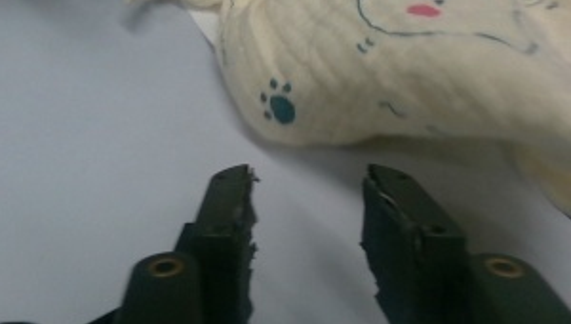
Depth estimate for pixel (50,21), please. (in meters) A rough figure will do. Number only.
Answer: 0.19
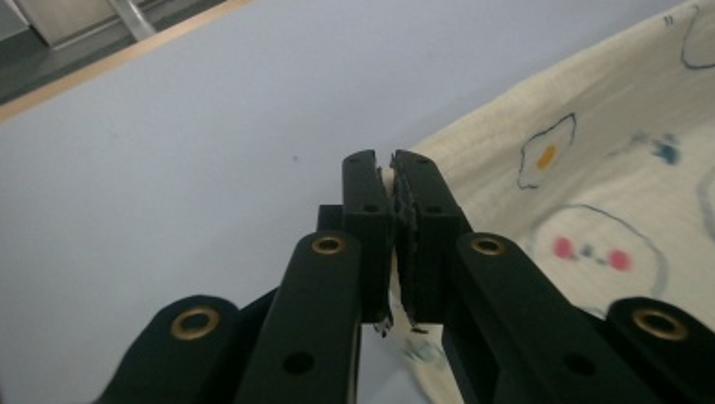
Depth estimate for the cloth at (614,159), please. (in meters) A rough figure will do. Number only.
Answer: 0.18
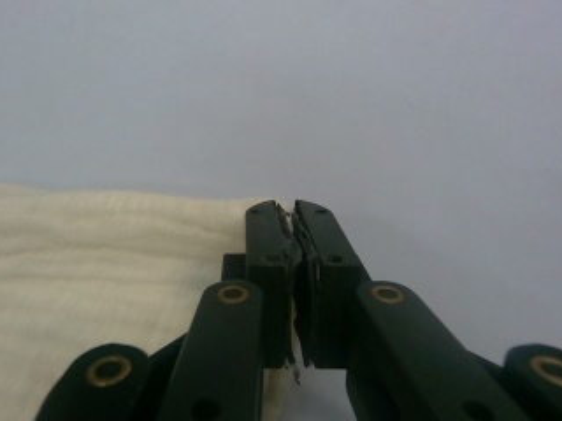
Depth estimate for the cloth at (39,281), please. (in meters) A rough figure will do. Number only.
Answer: 0.11
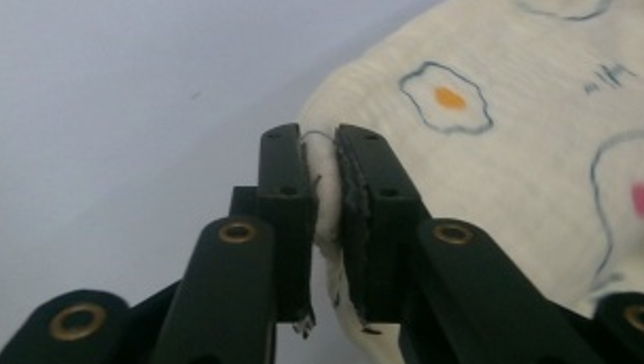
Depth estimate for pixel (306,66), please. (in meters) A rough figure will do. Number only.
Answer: 0.19
